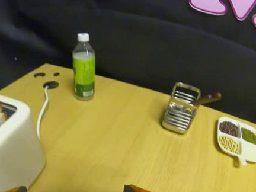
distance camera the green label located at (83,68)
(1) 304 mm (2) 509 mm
(2)
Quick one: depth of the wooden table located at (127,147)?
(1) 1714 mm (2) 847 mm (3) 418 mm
(3)
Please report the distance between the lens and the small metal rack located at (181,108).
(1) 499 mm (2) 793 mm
(1)
